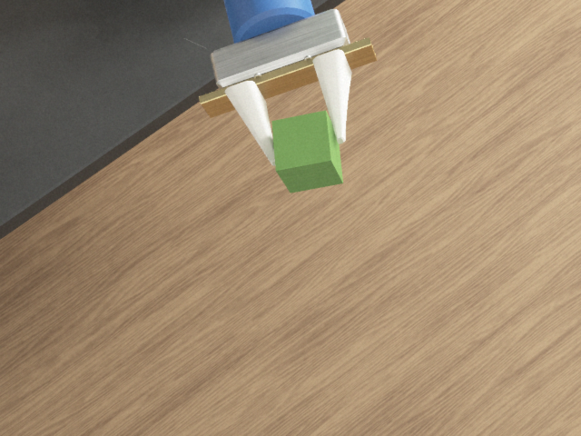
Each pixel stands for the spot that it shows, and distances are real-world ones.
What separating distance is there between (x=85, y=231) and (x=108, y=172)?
11.1 cm

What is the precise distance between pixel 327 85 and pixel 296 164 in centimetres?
5.8

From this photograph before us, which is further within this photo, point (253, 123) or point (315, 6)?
point (315, 6)

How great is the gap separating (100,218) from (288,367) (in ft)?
1.337

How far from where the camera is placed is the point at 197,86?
93.8cm

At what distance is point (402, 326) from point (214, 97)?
111.1 cm

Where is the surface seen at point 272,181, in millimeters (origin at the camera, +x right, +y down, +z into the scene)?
(-30, -63, 1793)

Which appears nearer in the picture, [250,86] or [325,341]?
[250,86]

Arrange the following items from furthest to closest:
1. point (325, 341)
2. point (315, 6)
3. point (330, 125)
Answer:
point (325, 341), point (315, 6), point (330, 125)

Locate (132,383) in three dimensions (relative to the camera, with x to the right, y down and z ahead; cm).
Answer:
(-25.7, 26.9, 169.7)

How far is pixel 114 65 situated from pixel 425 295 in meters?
0.920

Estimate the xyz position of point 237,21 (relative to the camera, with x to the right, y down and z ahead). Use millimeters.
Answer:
(-34, -126, 672)

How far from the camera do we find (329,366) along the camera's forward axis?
170.4 cm

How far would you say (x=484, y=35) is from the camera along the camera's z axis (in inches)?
73.56

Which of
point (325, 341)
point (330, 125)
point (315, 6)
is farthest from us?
point (325, 341)

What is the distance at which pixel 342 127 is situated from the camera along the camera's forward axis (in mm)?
642

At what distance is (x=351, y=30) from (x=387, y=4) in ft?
0.269

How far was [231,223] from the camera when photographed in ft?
5.812

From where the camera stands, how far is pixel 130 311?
173.0 centimetres

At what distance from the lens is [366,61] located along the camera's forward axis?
2.187 ft

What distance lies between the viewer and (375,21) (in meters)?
1.877

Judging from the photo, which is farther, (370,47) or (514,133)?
(514,133)

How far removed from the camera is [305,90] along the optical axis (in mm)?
1840
